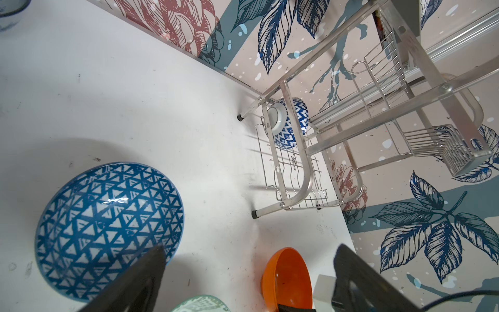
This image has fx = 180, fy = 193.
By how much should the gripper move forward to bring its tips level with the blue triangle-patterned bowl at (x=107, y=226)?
81mm
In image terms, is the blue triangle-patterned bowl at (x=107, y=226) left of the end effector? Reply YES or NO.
YES
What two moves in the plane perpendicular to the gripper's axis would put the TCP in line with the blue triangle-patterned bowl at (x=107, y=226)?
left by 155mm, then down by 70mm
